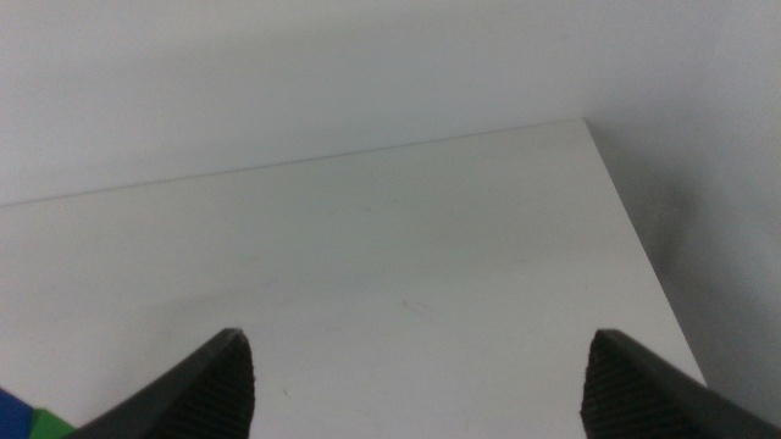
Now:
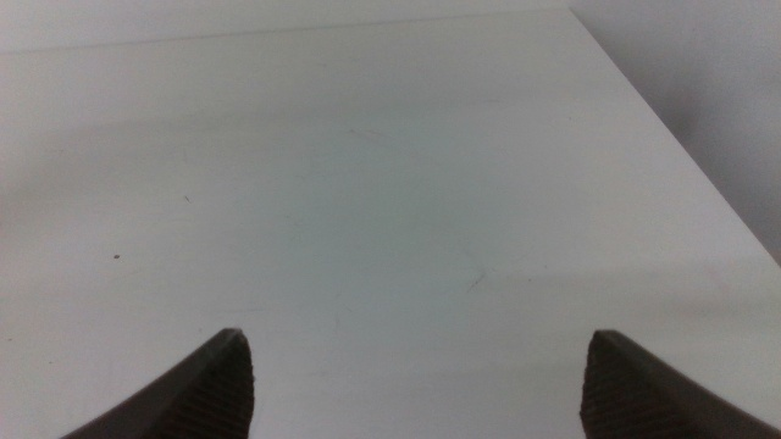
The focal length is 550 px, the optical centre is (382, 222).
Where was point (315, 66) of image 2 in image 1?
[364, 209]
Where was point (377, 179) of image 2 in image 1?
[439, 372]
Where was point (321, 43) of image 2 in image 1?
[364, 173]
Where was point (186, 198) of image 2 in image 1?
[288, 395]
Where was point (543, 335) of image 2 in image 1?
out of view
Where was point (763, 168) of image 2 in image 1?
[762, 282]
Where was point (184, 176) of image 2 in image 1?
[281, 366]
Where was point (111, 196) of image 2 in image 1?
hidden
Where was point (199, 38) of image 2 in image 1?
[252, 165]
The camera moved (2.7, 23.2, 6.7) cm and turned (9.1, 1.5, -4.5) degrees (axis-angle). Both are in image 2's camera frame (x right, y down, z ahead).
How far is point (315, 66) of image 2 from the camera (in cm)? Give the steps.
In image 1: (364, 209)
Lens distortion: small
Without the rotation = (364, 209) rotated by (-9.1, -1.5, 4.5) degrees = (347, 295)
Shift in y = 295 - 66 = 229 px
Pixels from centre = 295 - 222 = 73 px
Depth = (focal length * move down - pixels from centre * move ahead) / shift = (550 * 23.2 - 73 * 6.7) / 229 = (12760 - 489.1) / 229 = 12270.9 / 229 = 53.6 cm
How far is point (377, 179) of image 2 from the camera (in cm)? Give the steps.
In image 1: (439, 372)
Lens distortion: small
Without the rotation = (439, 372) rotated by (-9.1, -1.5, 4.5) degrees = (411, 474)
Shift in y = 474 - 179 = 295 px
Pixels from centre = 474 - 222 = 252 px
Depth = (focal length * move down - pixels from centre * move ahead) / shift = (550 * 23.2 - 252 * 6.7) / 295 = (12760 - 1688.4) / 295 = 11071.6 / 295 = 37.5 cm
